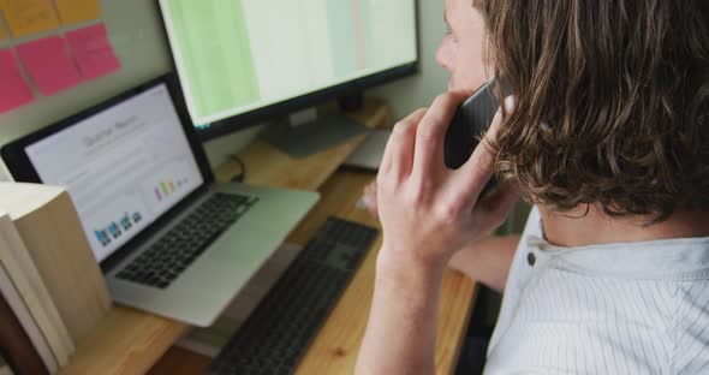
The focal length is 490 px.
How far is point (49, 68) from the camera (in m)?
0.76
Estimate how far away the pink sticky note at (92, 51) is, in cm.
82.1
